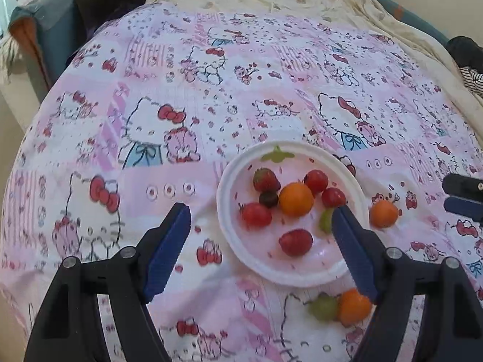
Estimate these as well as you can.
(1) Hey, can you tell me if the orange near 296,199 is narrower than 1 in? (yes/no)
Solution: no
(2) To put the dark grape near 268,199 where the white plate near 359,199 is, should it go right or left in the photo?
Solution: right
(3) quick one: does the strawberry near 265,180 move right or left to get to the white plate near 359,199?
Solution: right
